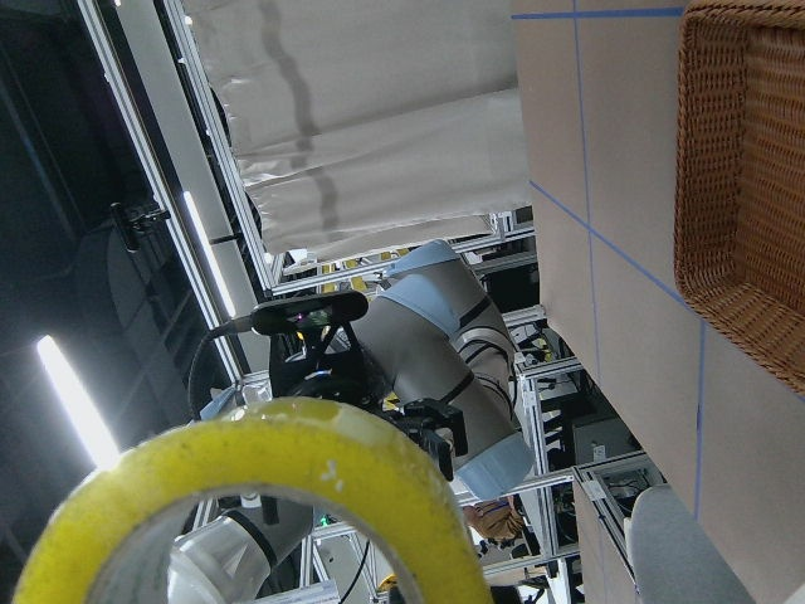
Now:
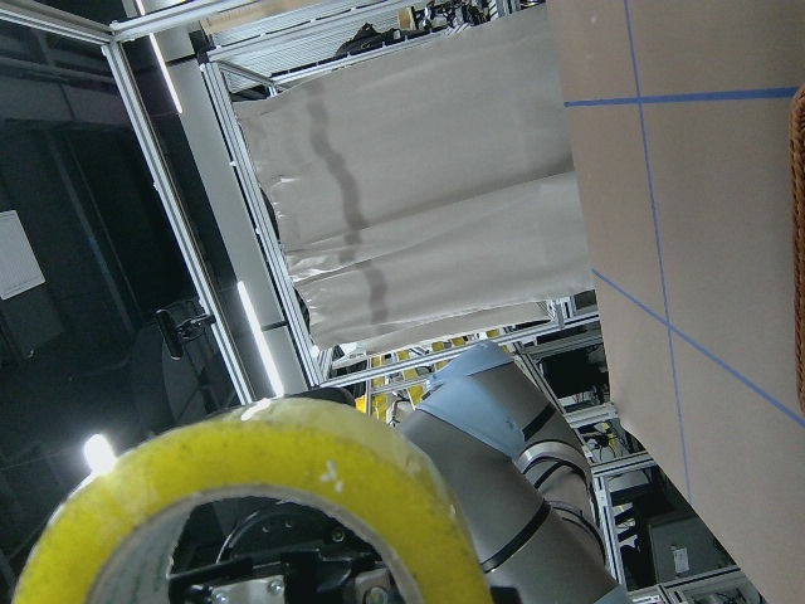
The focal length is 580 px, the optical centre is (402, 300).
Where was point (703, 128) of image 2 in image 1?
[625, 43]
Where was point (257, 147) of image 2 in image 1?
[207, 44]
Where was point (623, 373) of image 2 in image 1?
[551, 277]
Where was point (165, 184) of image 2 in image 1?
[115, 77]
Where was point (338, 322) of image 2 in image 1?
[290, 228]
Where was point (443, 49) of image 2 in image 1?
out of view
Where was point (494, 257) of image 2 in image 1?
[442, 169]
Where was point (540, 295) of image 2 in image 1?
[484, 208]
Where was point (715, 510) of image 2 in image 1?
[617, 389]
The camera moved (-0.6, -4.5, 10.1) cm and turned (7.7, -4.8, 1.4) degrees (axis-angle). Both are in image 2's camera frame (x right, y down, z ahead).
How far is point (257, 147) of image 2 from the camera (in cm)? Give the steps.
Match in image 1: (207, 44)
Lens distortion: small
Corrected for the turn = (207, 44) rotated by (-7.7, 4.8, -1.4) degrees = (263, 141)
Disparity in x = 263 - 257 = 6 px, too small to triangulate
Depth by eye ~ 191.7 cm
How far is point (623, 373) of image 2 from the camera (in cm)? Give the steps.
Match in image 1: (551, 277)
Lens distortion: small
Corrected for the turn = (551, 277) rotated by (-7.7, 4.8, -1.4) degrees = (605, 351)
Disparity in y = 351 - 373 = -22 px
Pixels from centre = 351 - 300 = 51 px
Depth = (focal length * move down - pixels from centre * move ahead) / disparity = (580 * (-4.5) - 51 * 10.1) / (-22) = (-2610 - 515.1) / (-22) = -3125.1 / (-22) = 142.0 cm
